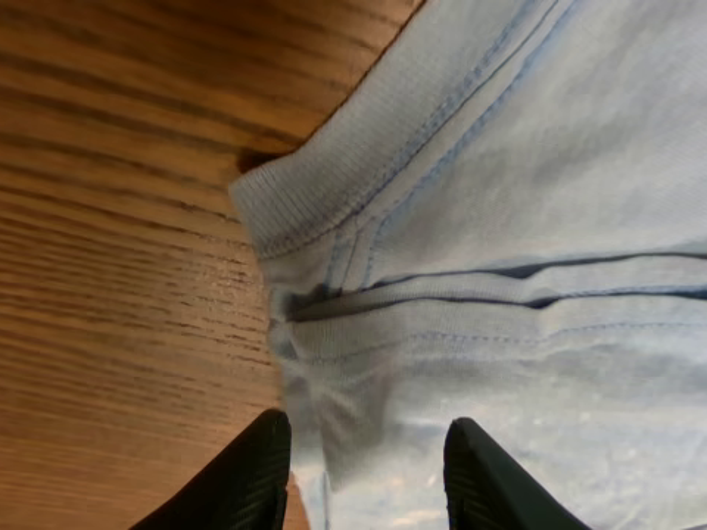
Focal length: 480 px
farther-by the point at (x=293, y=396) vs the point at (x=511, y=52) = 4.6 centimetres
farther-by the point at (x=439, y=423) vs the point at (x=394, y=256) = 2.5 centimetres
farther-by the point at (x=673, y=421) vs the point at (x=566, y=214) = 3.6 centimetres
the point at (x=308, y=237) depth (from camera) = 11.1 centimetres
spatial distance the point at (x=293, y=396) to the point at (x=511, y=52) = 10.4 centimetres
